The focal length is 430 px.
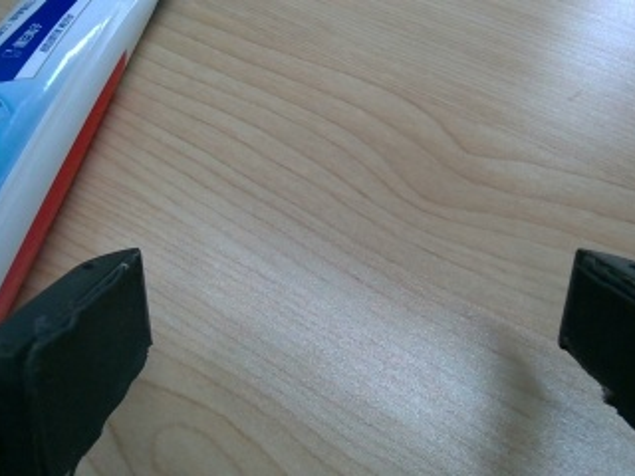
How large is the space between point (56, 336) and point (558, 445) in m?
0.107

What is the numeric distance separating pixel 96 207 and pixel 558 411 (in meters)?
0.144

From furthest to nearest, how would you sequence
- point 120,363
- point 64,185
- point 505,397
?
point 64,185 > point 505,397 > point 120,363

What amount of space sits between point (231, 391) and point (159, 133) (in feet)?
0.310

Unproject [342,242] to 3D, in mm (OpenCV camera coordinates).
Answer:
(7, 1, 129)

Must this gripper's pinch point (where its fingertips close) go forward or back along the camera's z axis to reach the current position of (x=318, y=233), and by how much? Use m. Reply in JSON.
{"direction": "forward", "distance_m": 0.018}

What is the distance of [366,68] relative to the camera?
16.8cm

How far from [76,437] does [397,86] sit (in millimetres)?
147

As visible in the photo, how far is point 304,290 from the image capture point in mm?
122

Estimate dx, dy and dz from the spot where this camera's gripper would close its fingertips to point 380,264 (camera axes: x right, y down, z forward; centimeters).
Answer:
(1.0, -0.1, 1.2)

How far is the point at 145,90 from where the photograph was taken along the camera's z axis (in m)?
0.164

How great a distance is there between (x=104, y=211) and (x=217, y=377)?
0.067m

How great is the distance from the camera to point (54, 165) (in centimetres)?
12.3

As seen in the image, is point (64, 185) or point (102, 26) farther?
point (102, 26)

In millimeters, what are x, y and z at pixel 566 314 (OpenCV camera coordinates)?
(48, 15, 84)

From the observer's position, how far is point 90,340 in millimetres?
67

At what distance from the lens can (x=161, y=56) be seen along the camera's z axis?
17.5cm

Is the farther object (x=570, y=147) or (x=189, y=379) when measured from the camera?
(x=570, y=147)

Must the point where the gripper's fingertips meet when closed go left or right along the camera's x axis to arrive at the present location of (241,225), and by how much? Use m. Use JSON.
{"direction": "left", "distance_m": 0.032}

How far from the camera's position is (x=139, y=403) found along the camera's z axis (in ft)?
0.352

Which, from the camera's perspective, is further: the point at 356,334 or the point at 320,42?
the point at 320,42

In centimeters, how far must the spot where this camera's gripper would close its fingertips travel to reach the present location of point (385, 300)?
1.6

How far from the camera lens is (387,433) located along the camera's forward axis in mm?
103

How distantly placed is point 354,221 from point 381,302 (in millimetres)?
27

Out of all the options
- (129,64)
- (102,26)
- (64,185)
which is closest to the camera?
(64,185)

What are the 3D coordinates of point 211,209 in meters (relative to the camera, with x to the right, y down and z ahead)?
(-0.034, -0.009, 0.136)

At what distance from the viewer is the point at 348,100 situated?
6.26 inches
